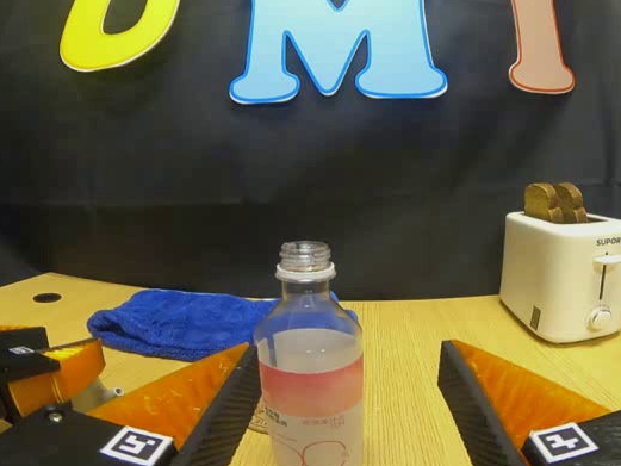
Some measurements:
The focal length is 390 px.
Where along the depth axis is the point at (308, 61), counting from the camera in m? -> about 0.553 meters
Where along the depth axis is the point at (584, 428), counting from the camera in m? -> about 0.064 meters
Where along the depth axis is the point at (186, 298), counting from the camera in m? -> about 0.505 meters
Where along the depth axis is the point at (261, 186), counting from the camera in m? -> about 0.606 meters
